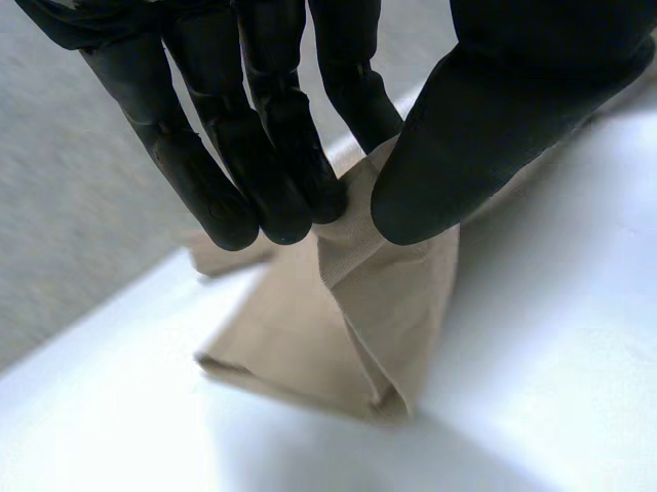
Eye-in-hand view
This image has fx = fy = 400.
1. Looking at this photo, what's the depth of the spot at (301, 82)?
72.3cm
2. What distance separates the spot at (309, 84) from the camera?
73.2cm
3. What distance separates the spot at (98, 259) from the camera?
57.6cm
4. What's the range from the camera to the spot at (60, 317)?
55.7cm
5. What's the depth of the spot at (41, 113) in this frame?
52.1cm
